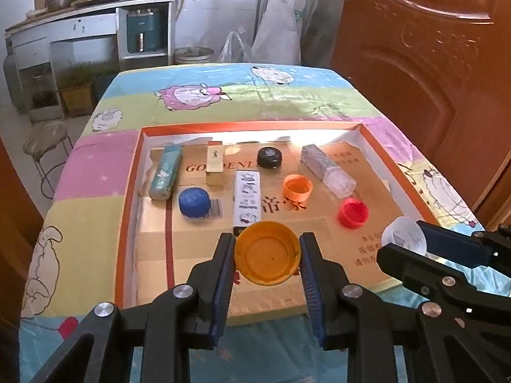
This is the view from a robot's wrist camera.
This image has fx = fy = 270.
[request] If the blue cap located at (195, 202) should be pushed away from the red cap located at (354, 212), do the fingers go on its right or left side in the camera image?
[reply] right
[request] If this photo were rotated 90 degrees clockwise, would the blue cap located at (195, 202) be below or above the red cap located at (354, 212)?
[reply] above
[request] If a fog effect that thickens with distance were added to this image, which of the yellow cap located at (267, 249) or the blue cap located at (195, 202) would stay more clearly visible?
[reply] the yellow cap
